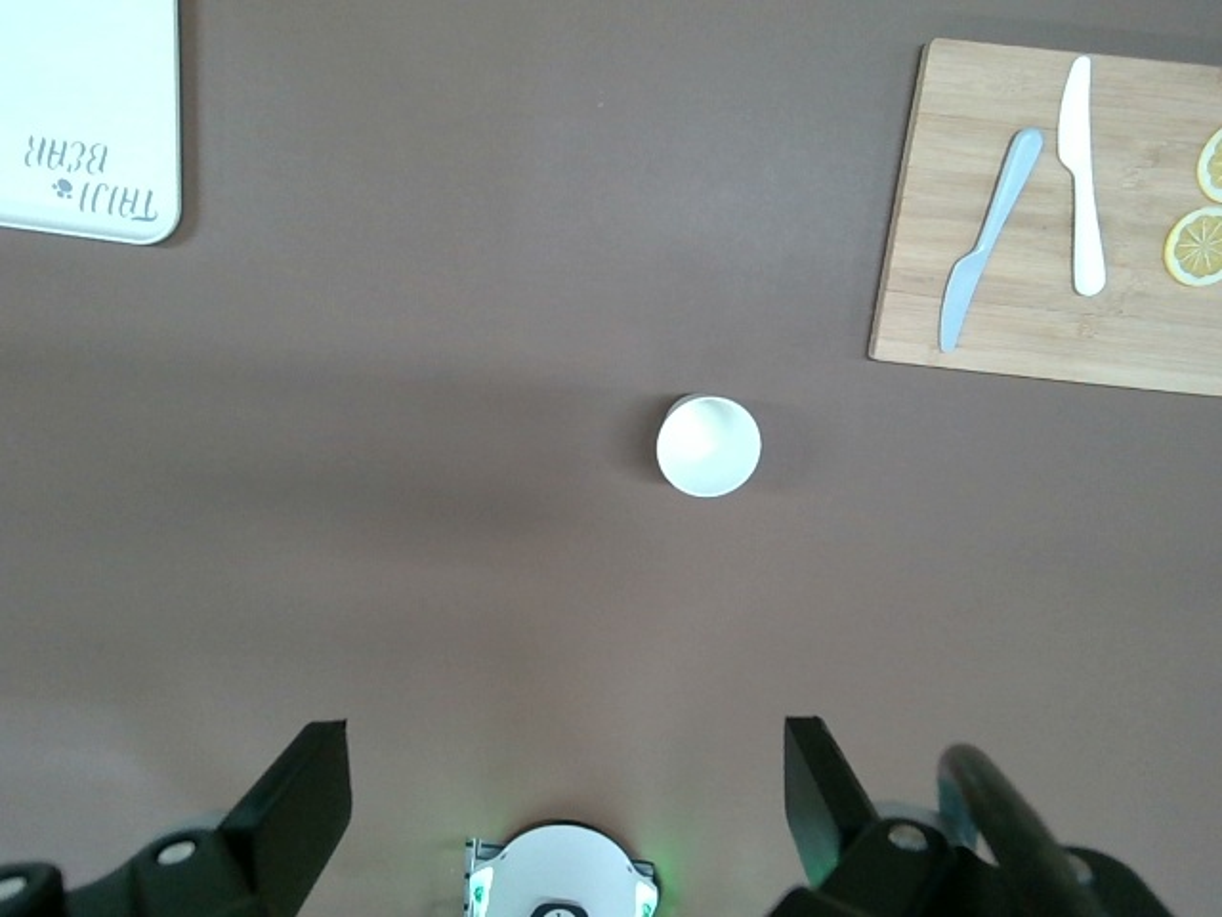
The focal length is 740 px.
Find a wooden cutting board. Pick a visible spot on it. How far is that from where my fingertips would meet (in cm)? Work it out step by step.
Where the fingertips would meet: at (566, 730), depth ~ 16.4 cm
Wooden cutting board: at (1012, 304), depth ~ 58.7 cm
Ahead = object depth - fingertip depth = 58.7 - 16.4 = 42.3 cm
Right of the fingertips ~ 32.9 cm
Down from the fingertips ~ -18.5 cm
Straight-line distance = sqrt(ahead**2 + right**2 + down**2) = sqrt(42.3**2 + 32.9**2 + (-18.5)**2) = 56.7 cm
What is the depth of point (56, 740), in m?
0.703
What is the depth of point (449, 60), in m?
0.560
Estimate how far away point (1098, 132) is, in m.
0.558
